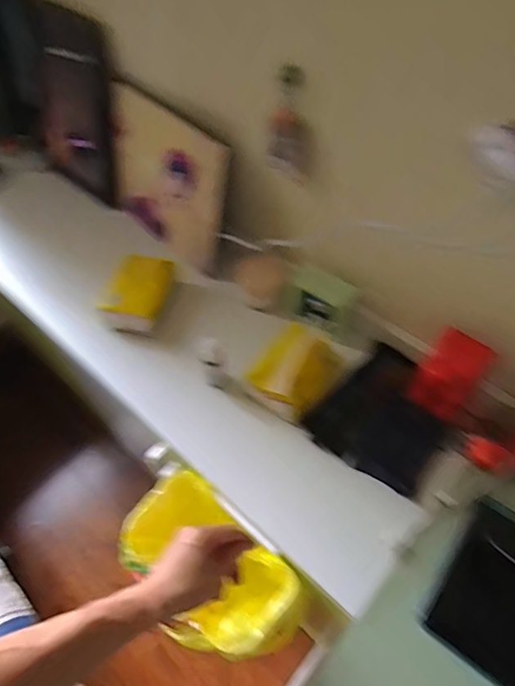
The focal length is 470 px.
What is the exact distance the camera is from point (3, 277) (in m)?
1.201

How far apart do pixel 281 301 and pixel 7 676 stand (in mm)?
616

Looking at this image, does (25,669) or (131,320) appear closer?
(25,669)

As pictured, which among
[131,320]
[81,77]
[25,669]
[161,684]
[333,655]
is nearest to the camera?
[25,669]

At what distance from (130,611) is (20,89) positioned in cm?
114.3

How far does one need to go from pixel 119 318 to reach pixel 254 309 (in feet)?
0.772

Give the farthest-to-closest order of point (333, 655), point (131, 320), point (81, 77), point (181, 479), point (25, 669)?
point (81, 77)
point (131, 320)
point (181, 479)
point (333, 655)
point (25, 669)

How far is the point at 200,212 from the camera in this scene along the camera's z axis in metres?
0.831

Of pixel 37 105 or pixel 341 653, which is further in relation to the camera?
pixel 37 105

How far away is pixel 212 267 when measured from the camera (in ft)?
2.791

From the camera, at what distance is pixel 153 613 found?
0.450 meters

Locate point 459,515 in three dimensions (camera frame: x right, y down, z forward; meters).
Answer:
(0.270, 0.230, 0.623)

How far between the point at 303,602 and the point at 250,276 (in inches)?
20.48

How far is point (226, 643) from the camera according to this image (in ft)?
1.925

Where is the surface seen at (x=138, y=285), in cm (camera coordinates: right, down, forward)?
(-20.9, -10.1, 82.8)

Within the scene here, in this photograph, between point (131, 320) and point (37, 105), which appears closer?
point (131, 320)

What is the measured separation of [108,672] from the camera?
1.127m

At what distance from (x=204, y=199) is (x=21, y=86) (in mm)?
626

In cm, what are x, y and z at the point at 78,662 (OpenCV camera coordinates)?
(-15.8, 28.2, 40.8)

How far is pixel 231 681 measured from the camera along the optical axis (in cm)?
115.0

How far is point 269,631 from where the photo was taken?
613 mm

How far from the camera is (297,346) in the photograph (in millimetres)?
708

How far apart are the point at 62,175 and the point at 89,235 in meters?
0.157
